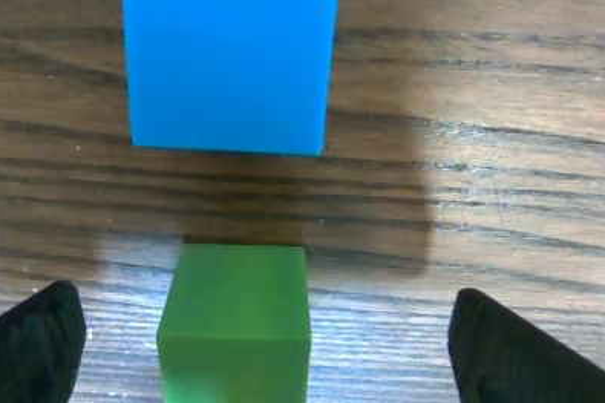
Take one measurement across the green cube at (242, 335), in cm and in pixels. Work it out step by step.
Real size ≈ 2.5 cm
Endpoints: (156, 335), (310, 335)
Apparent size = 310 − 156 = 154 px
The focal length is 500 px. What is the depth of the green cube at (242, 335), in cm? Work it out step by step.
Depth = focal length × real size ÷ apparent size = 500 × 2.5 ÷ 154 = 8.1 cm
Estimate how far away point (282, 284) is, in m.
0.095
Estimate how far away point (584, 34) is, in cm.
8.7
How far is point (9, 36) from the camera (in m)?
0.089
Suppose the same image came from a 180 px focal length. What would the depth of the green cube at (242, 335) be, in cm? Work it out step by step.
Depth = focal length × real size ÷ apparent size = 180 × 2.5 ÷ 154 = 2.9 cm
